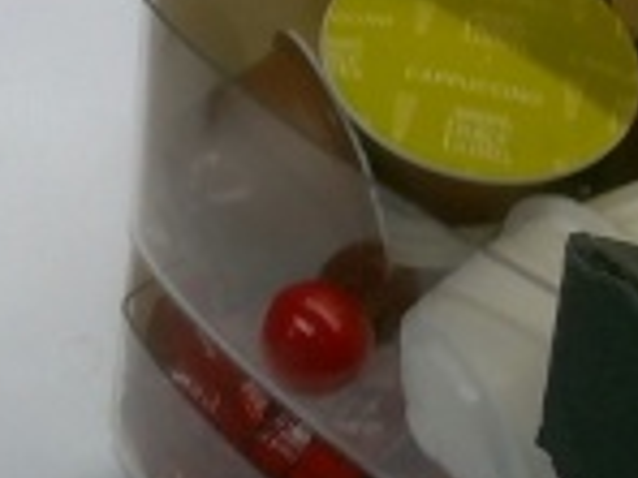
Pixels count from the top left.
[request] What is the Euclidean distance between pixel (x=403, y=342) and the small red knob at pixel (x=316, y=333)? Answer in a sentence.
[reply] distance from pixel (x=403, y=342) to the small red knob at pixel (x=316, y=333) is roughly 2 centimetres
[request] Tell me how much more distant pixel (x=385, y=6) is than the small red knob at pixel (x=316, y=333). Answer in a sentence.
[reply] Depth-wise, pixel (x=385, y=6) exceeds the small red knob at pixel (x=316, y=333) by 3 centimetres.
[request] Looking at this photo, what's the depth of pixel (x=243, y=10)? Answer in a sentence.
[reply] In this image, the depth of pixel (x=243, y=10) is roughly 18 centimetres.
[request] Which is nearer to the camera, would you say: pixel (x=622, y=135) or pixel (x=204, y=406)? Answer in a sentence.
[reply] Comparing how far pixel (x=622, y=135) and pixel (x=204, y=406) are from the camera, the nearer is pixel (x=622, y=135).
